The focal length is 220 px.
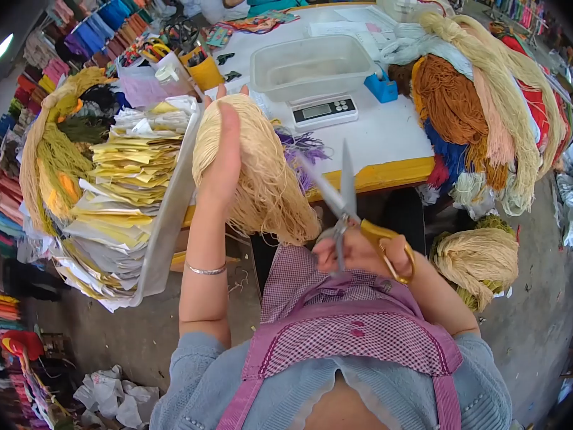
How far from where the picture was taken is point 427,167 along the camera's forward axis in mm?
403

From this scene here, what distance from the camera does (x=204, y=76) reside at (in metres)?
0.525

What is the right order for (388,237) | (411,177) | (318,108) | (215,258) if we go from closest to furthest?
(388,237) < (215,258) < (411,177) < (318,108)

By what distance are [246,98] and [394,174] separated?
0.319 metres

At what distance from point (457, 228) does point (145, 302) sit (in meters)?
1.779

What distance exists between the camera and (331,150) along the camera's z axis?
46.2 cm

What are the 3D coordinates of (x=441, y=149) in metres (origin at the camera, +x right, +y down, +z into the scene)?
(0.335, -0.142, 0.379)

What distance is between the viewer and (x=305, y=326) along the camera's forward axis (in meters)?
0.272

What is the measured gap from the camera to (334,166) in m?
0.448

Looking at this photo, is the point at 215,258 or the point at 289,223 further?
the point at 289,223

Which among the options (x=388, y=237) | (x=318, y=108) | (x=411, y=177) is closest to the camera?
(x=388, y=237)

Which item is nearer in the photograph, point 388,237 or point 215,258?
point 388,237

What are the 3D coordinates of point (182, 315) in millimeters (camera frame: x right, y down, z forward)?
(-167, 162, 305)

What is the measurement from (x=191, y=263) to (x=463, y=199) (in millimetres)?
581

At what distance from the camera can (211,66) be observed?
516 mm

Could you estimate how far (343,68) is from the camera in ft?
1.524

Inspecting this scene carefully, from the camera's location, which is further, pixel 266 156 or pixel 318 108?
pixel 318 108

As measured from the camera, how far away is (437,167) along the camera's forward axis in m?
0.390

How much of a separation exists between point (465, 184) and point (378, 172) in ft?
0.727

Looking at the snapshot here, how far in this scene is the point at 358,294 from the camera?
0.431 meters

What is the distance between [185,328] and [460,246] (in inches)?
33.20

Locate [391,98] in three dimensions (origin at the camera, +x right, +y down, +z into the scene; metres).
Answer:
(0.262, -0.289, 0.452)

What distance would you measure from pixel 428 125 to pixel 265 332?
508 mm
